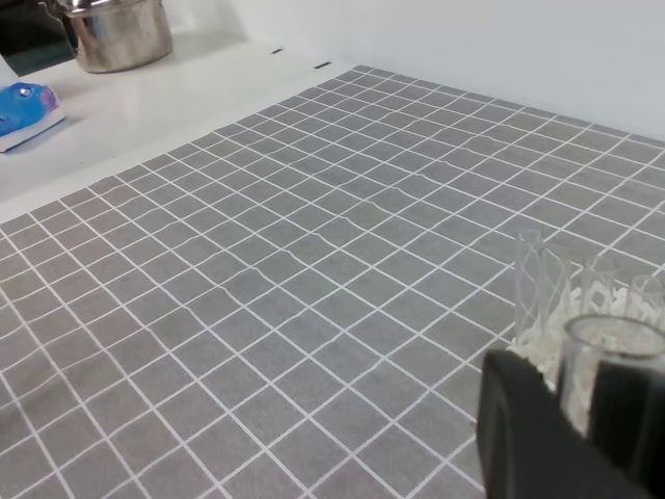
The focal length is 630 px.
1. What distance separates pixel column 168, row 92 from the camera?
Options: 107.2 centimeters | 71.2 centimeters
107.2 centimeters
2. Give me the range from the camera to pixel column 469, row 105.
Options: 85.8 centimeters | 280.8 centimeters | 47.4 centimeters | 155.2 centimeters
85.8 centimeters
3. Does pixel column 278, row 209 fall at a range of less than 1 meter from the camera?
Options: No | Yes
Yes
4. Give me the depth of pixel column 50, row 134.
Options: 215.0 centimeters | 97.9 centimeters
97.9 centimeters
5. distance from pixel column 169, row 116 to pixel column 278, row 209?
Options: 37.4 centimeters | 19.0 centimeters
37.4 centimeters
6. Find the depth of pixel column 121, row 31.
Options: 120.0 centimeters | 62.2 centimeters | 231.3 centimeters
120.0 centimeters
